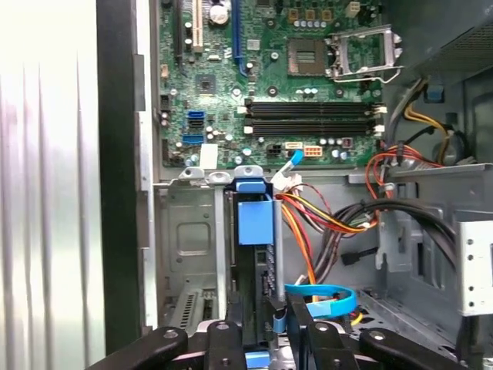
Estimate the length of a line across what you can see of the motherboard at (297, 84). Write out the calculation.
Physical size ≈ 24.5 cm
Edge pixels: (160, 84), (380, 84)
Apparent size = 380 - 160 = 220 px
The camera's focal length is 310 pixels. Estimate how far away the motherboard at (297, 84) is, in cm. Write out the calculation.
Distance = focal length × physical size / apparent size = 310 × 24.5 / 220 = 34.5 cm
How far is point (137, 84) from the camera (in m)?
0.169
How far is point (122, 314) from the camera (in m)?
0.164
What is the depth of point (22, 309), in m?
0.326
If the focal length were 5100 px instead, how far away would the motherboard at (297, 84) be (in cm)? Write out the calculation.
Distance = focal length × physical size / apparent size = 5100 × 24.5 / 220 = 568.0 cm
